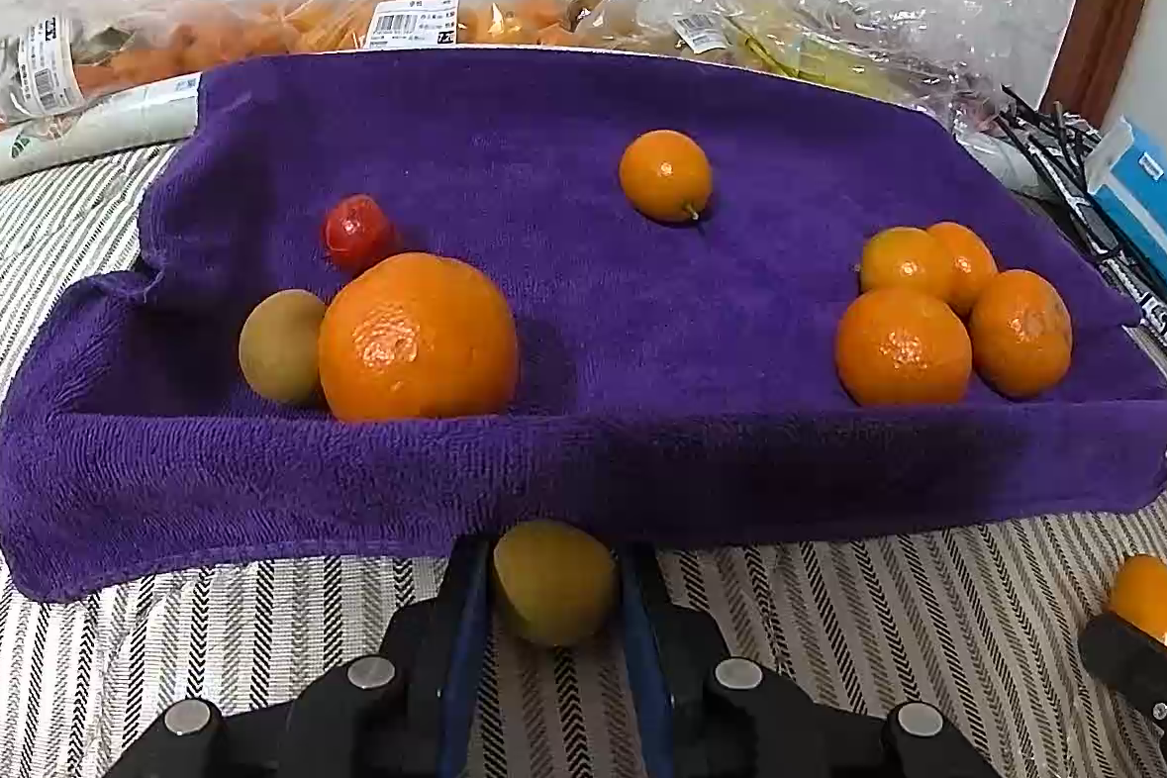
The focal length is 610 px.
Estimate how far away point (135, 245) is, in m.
0.19
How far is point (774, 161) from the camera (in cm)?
24.8
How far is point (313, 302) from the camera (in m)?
0.14
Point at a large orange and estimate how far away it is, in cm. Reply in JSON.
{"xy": [416, 337], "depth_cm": 11.2}
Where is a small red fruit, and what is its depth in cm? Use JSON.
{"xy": [355, 234], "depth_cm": 16.2}
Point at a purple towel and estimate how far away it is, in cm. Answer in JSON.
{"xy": [493, 184], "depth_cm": 21.3}
